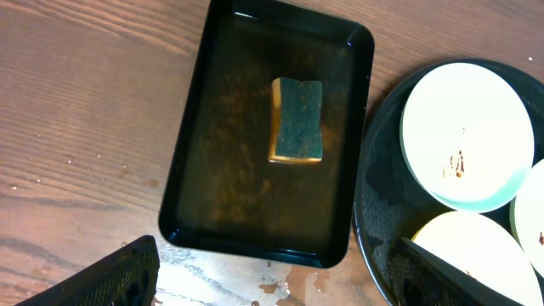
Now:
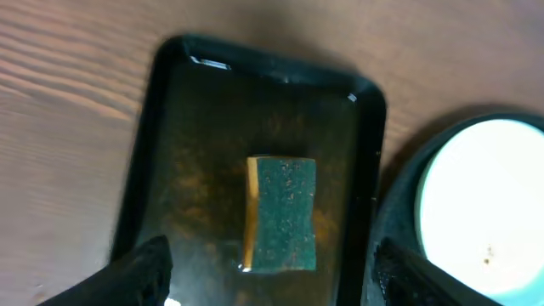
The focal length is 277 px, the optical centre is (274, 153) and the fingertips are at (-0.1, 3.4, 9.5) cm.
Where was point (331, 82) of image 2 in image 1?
[333, 31]
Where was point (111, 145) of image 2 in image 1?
[176, 72]
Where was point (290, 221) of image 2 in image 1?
[303, 124]
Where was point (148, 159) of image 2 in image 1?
[202, 80]
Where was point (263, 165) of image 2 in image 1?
[284, 83]
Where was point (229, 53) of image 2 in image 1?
[259, 6]
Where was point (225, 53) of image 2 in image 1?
[256, 5]
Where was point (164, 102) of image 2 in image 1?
[213, 42]
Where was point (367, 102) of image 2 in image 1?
[359, 41]
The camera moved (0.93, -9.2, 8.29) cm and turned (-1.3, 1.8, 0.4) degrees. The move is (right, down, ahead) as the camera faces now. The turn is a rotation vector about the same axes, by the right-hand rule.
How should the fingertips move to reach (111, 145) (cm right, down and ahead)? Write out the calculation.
Same point in image 1: (176, 72)
Lens distortion: small
With the camera's turn undone = (176, 72) rotated by (1.3, -1.8, -0.4) degrees = (165, 65)
Shift in y = 65 - 145 = -80 px
Pixels from centre = 65 - 153 = -88 px
Depth = (focal length * move down - pixels from centre * move ahead) / shift = (277 * (-9.2) - (-88) * 8.29) / (-80) = (-2548.4 - (-729.52)) / (-80) = -1818.88 / (-80) = 22.7 cm
Right of the camera = (x - centre x) * depth / focal length = (111 - 274) * 22.7 / 277 = -13.4 cm
Down from the camera = (y - centre y) * depth / focal length = (145 - 153) * 22.7 / 277 = -0.7 cm
From the fingertips = (right, down, depth) - fingertips = (-13.4, -0.7, 22.7) - (-0.1, 3.4, 9.5) = (-13.3, -4.1, 13.2) cm
Would the fingertips close on that exact spot? no
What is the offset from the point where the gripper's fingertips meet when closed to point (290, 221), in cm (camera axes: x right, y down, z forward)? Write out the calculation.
Same point in image 1: (303, 124)
Lens distortion: small
With the camera's turn undone = (303, 124) rotated by (1.3, -1.8, -0.4) degrees = (294, 118)
Shift in y = 118 - 221 = -103 px
Pixels from centre = 118 - 153 = -35 px
Depth = (focal length * move down - pixels from centre * move ahead) / shift = (277 * (-9.2) - (-35) * 8.29) / (-103) = (-2548.4 - (-290.15)) / (-103) = -2258.25 / (-103) = 21.9 cm
Right of the camera = (x - centre x) * depth / focal length = (290 - 274) * 21.9 / 277 = 1.3 cm
Down from the camera = (y - centre y) * depth / focal length = (221 - 153) * 21.9 / 277 = 5.4 cm
From the fingertips = (right, down, depth) - fingertips = (1.3, 5.4, 21.9) - (-0.1, 3.4, 9.5) = (1.4, 2.0, 12.4) cm
Would the fingertips close on that exact spot? no
